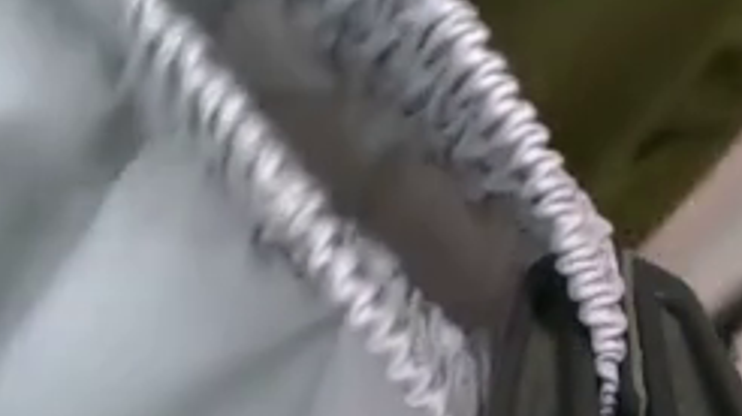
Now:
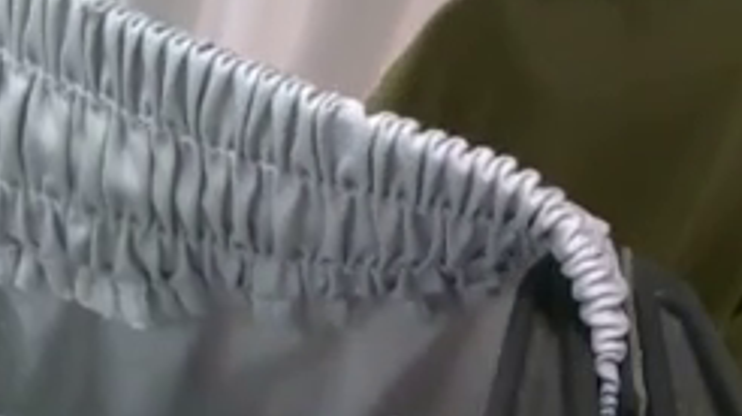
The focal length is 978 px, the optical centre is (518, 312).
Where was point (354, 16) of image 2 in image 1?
out of view
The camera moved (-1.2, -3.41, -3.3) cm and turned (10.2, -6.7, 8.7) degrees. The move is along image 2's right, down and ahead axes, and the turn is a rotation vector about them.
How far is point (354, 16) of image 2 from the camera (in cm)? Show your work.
Match in image 1: out of view, so can't triangulate
Depth ~ 149.9 cm
